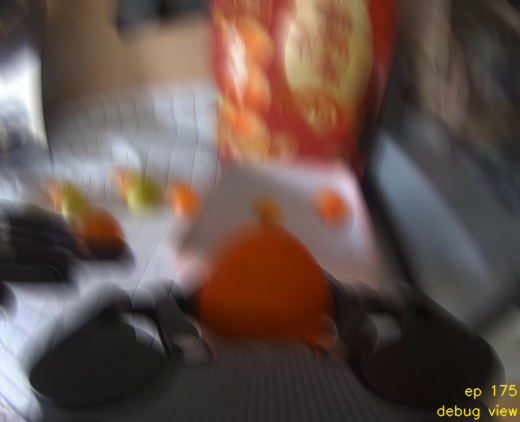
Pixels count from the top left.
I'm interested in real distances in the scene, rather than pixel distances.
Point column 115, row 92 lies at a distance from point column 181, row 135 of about 19.9 centimetres.
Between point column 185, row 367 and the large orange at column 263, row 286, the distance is 4.8 centimetres.
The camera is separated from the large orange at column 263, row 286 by 9.1 centimetres.
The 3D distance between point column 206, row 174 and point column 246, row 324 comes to 40.0 centimetres.
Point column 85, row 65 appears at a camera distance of 35.5 centimetres.
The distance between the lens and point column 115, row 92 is 40.5 centimetres.
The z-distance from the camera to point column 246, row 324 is 8.6 centimetres.
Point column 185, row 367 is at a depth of 4.7 centimetres.
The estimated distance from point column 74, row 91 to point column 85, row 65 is 7.1 centimetres.
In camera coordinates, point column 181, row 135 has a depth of 44.6 centimetres.
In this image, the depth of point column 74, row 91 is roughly 38.8 centimetres.
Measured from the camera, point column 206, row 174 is 45.3 centimetres away.
